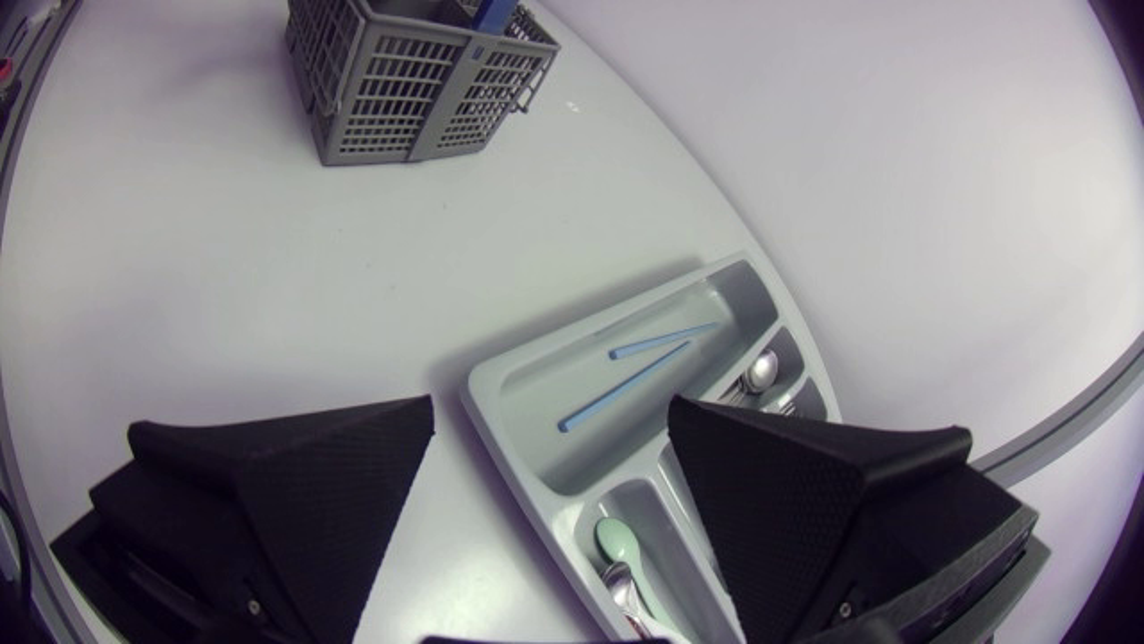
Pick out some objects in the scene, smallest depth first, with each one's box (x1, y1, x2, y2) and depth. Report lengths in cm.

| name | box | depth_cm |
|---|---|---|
| gray plastic cutlery basket | [286, 0, 559, 165] | 19.5 |
| light green spoon | [595, 517, 677, 630] | 21.3 |
| gray cutlery tray | [463, 254, 838, 642] | 24.4 |
| metal spoon | [728, 349, 779, 406] | 38.4 |

